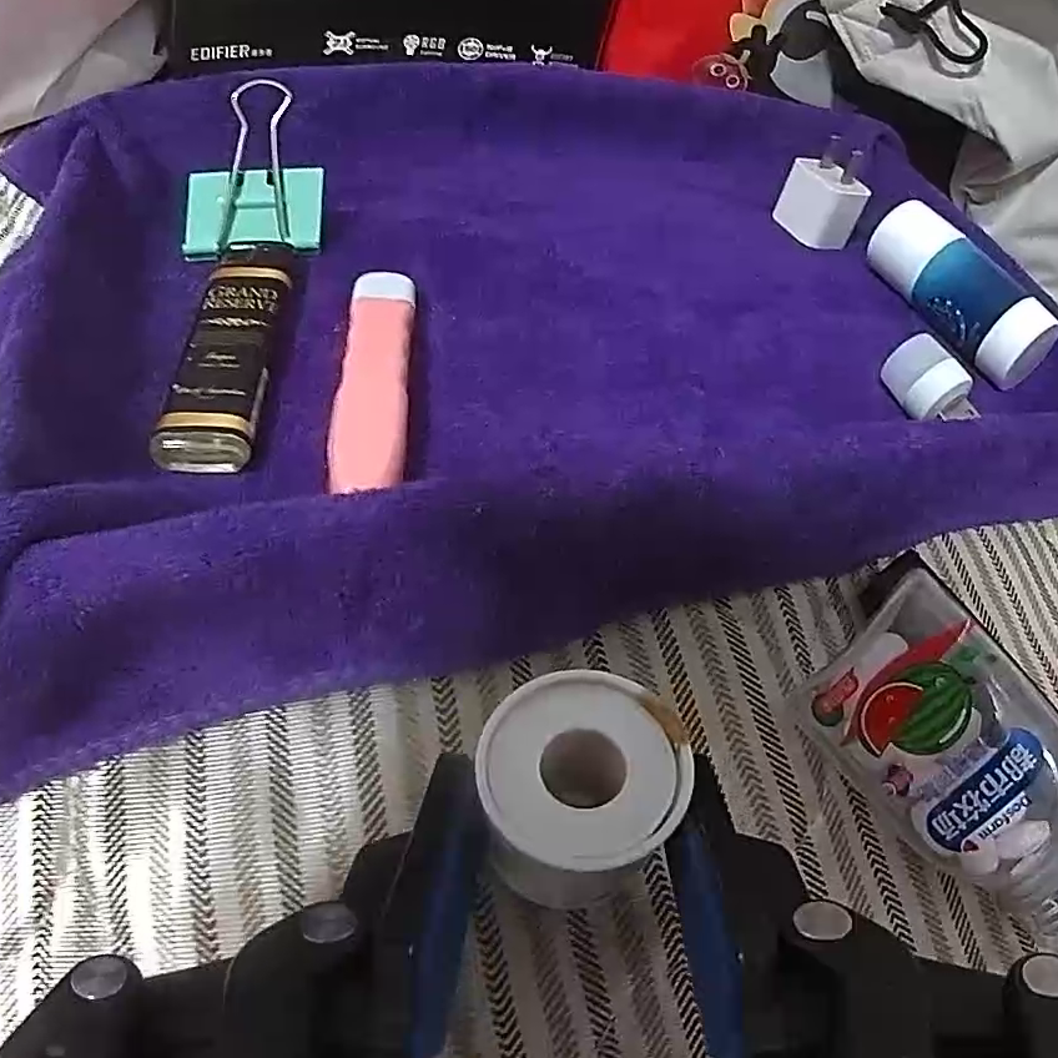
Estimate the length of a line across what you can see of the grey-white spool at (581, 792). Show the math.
Physical span ≈ 2.9 cm
Opposite edges: (501, 702), (641, 860)
Apparent span = √((641 − 501)² + (860 − 702)²) = 211 px
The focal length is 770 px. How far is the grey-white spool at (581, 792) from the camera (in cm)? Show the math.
Distance from the camera = focal length × physical span / apparent span = 770 × 2.9 / 211 = 10.6 cm
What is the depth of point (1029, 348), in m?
0.225
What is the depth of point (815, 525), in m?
0.159
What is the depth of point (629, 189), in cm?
26.2
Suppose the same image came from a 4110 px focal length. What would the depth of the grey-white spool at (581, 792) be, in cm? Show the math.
Distance from the camera = focal length × physical span / apparent span = 4110 × 2.9 / 211 = 56.5 cm
